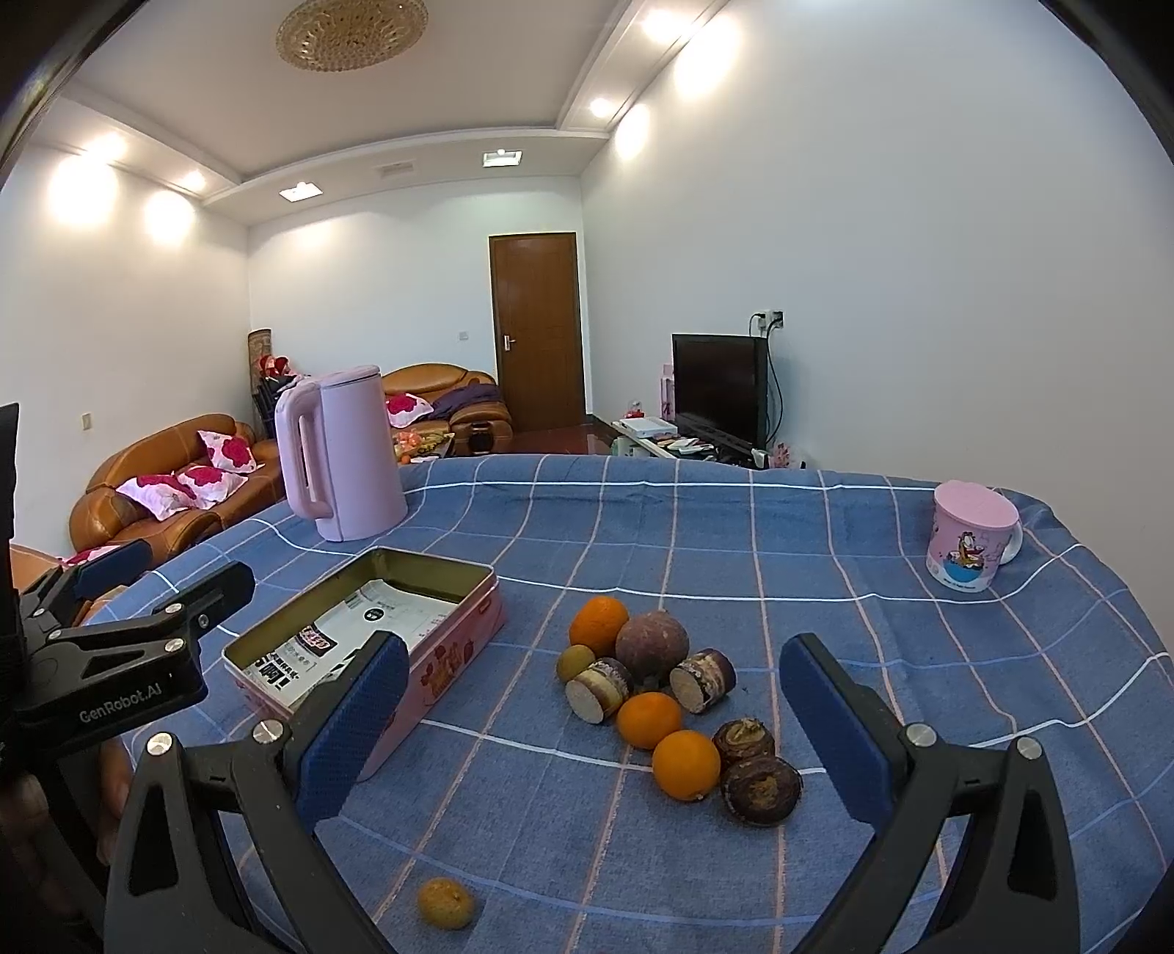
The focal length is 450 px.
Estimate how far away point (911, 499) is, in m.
0.43
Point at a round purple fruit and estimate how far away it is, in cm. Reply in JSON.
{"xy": [651, 646], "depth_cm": 27.0}
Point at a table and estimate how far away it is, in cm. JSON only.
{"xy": [808, 558], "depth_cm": 42.5}
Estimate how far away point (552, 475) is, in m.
0.57
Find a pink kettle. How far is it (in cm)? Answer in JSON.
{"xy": [345, 456], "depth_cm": 49.6}
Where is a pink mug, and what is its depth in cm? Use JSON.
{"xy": [969, 544], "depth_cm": 31.4}
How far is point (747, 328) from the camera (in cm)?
180.2
